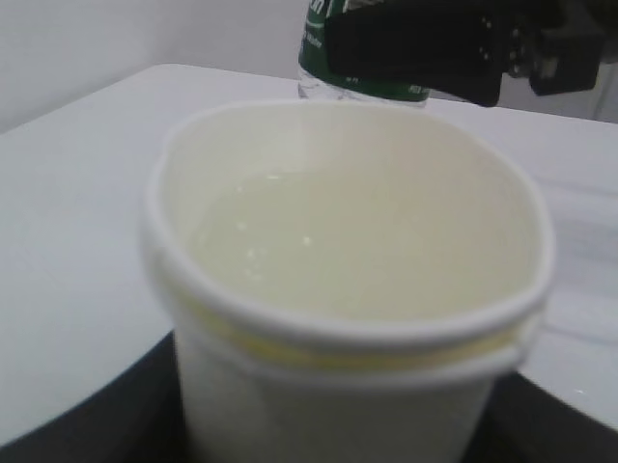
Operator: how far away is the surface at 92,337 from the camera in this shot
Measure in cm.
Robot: 22.1
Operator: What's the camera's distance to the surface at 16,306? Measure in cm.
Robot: 23.8
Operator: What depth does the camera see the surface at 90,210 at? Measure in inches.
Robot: 12.3
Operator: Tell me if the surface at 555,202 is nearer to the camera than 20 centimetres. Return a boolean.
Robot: false
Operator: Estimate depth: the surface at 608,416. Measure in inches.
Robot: 7.5
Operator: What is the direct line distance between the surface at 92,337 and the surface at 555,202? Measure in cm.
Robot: 30.8
